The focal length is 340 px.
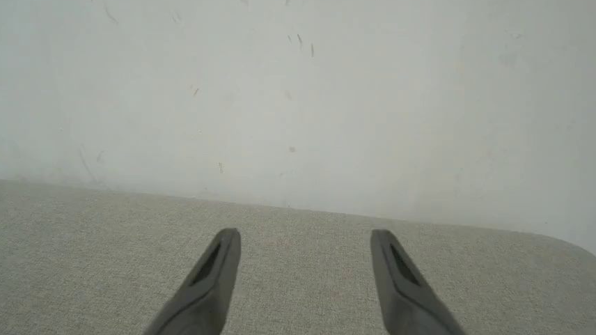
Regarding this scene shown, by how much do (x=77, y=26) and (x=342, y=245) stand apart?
0.49 m

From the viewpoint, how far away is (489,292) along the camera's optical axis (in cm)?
34.0

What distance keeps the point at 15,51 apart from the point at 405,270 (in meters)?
0.70

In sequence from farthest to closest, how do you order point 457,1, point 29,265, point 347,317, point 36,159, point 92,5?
point 36,159 > point 92,5 > point 457,1 > point 29,265 > point 347,317

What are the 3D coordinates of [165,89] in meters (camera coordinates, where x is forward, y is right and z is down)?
(0.552, -0.207, -0.120)

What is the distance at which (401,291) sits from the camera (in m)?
0.08

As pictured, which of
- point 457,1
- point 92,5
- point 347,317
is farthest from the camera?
point 92,5

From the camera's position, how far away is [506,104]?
1.616ft

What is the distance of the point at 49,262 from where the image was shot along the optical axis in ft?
1.11

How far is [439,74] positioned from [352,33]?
0.13 m

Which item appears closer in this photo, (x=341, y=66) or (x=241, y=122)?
(x=341, y=66)

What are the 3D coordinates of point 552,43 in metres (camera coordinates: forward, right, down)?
(0.448, 0.332, -0.163)

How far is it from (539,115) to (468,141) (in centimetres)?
10.1

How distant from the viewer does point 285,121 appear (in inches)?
21.81

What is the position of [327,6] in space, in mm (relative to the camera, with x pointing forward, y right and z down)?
(462, 38, -208)

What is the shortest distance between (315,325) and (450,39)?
39.8 centimetres

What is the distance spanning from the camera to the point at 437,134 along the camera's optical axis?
0.53m

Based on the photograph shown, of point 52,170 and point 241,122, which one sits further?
point 52,170

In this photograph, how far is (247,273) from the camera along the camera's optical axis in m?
0.34

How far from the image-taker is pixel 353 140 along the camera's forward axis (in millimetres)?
553

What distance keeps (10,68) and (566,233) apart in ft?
3.20

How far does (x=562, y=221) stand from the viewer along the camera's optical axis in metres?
0.56

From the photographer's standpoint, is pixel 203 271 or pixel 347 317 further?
pixel 347 317
